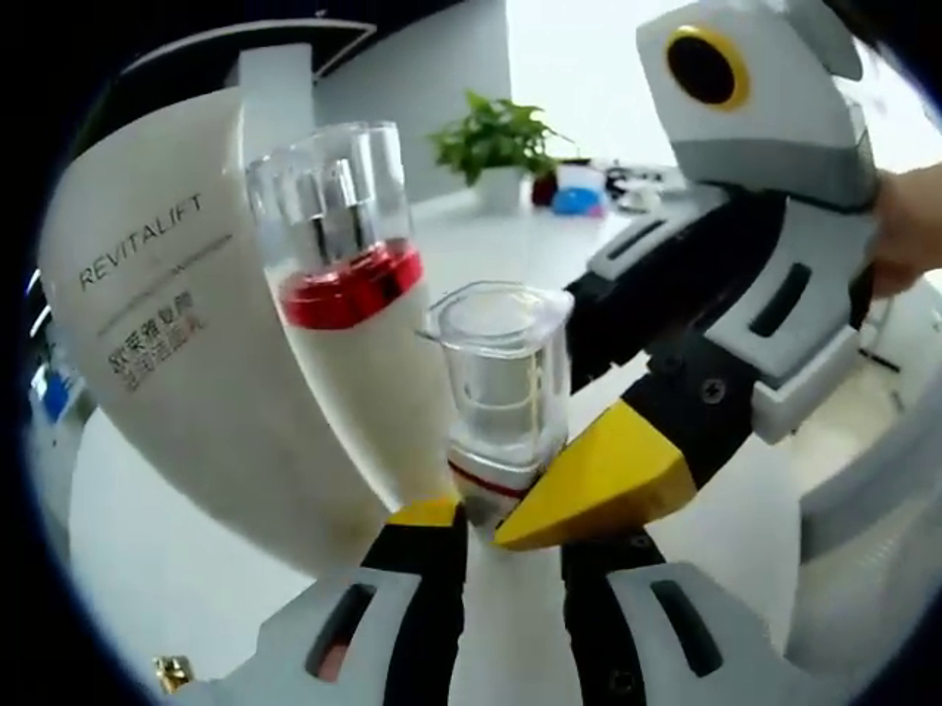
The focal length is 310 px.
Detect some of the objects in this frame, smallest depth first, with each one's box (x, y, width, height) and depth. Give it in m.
green potted plant: [430, 91, 137, 122], 0.638 m
blue plastic object: [550, 187, 53, 29], 0.668 m

